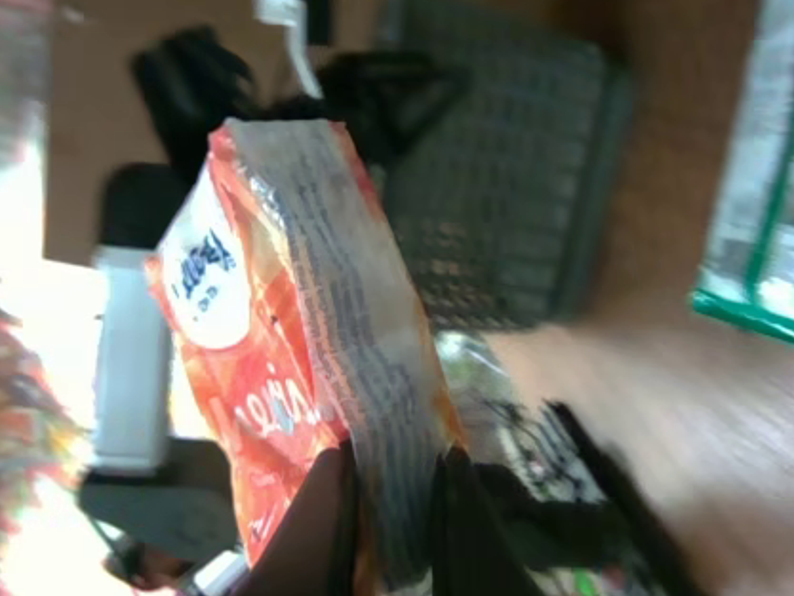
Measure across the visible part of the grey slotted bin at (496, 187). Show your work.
Physical size ≈ 35.0 cm
Opposite edges: (502, 16), (502, 328)
Size in pixels = 328 - 16 = 312 px
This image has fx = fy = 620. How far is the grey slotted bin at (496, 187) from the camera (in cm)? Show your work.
Depth = focal length × physical size / size in pixels = 620 × 35.0 / 312 = 69.6 cm
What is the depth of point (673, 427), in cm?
55.3
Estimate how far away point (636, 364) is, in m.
0.619
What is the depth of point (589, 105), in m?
0.686
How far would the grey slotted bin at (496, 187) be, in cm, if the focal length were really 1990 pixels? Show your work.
Depth = focal length × physical size / size in pixels = 1990 × 35.0 / 312 = 223.2 cm
